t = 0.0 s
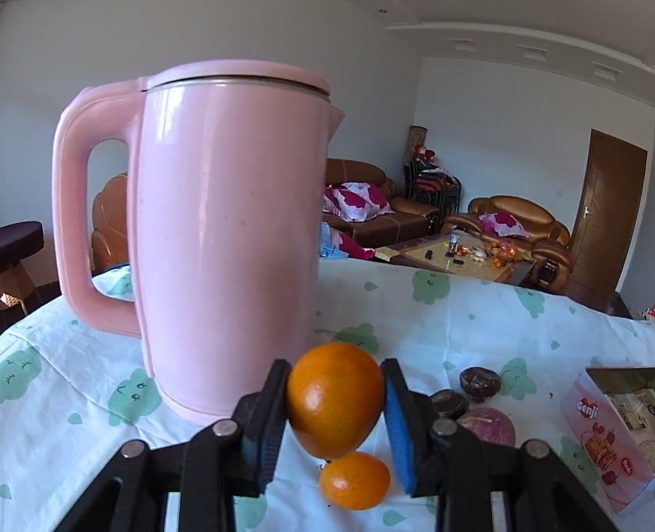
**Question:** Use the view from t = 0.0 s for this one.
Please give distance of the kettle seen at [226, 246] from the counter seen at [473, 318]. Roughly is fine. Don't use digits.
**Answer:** twenty-seven centimetres

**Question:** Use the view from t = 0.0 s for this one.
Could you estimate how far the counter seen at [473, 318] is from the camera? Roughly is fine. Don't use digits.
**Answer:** thirty-two centimetres

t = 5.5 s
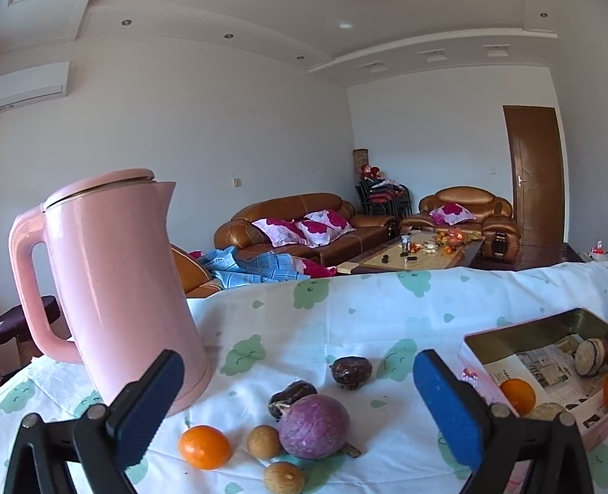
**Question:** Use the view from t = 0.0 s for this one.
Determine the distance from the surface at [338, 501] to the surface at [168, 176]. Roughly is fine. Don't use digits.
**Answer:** twenty centimetres

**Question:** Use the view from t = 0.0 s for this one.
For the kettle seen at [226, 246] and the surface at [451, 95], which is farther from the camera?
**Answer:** the surface at [451, 95]

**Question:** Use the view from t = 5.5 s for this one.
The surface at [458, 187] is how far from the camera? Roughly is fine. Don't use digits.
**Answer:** three hundred forty-eight centimetres

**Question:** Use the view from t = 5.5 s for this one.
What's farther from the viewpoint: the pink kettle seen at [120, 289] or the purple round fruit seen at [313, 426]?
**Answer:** the pink kettle

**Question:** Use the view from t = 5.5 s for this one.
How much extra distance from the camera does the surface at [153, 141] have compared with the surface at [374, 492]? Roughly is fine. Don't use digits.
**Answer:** two hundred two centimetres

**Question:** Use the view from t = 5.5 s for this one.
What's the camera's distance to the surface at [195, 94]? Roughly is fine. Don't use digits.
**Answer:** two hundred forty-one centimetres

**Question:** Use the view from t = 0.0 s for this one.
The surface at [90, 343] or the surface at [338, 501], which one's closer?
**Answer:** the surface at [338, 501]

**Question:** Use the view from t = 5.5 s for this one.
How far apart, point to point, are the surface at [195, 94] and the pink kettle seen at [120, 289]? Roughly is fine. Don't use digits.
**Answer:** two hundred ninety-one centimetres

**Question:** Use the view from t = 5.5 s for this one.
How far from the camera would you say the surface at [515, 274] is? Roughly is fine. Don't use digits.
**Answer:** thirty-one centimetres

